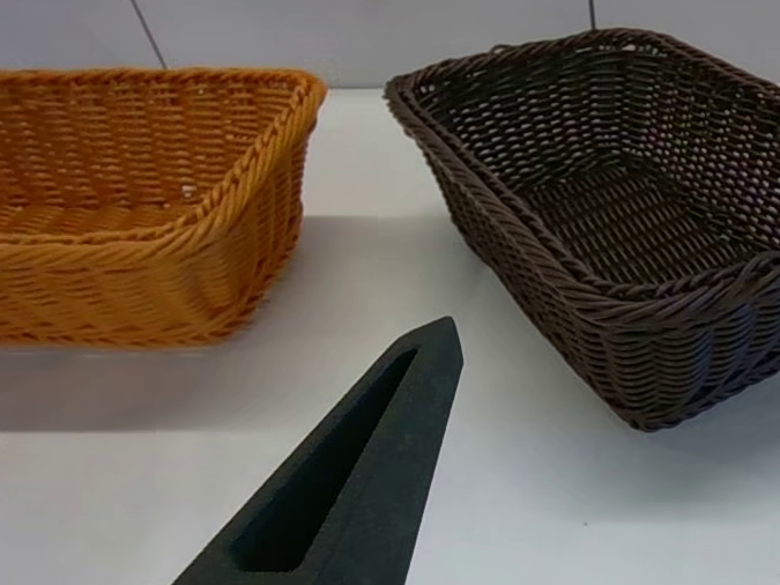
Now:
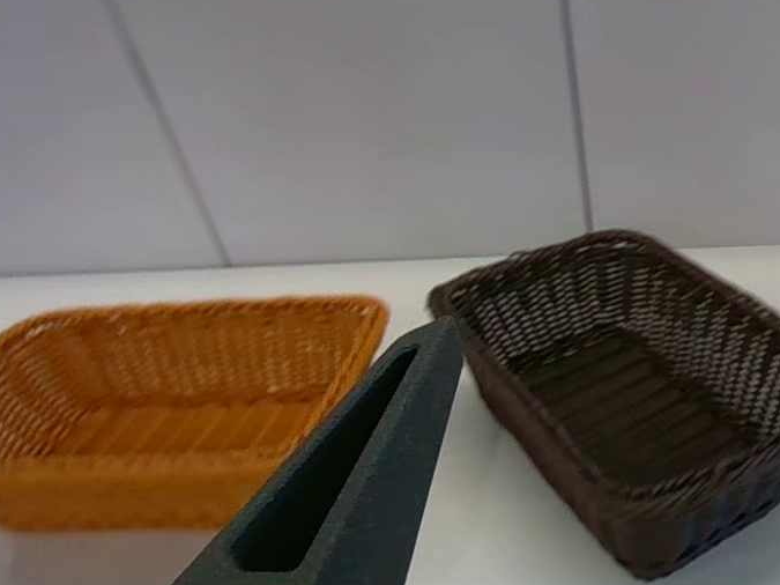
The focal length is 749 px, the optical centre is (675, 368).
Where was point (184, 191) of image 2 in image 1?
out of view
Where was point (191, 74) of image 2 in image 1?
out of view
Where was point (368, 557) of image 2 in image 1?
on the gripper
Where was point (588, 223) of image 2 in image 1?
hidden
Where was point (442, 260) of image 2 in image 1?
hidden
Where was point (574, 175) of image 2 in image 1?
out of view
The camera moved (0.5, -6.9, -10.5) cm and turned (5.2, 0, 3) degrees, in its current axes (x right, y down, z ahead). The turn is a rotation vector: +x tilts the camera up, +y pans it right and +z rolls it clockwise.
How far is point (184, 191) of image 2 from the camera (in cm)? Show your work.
Same point in image 1: out of view, so can't triangulate
Depth by eye ≈ 78.6 cm
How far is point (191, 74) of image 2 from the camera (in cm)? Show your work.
Same point in image 1: out of view, so can't triangulate
Depth by eye ≈ 70.9 cm
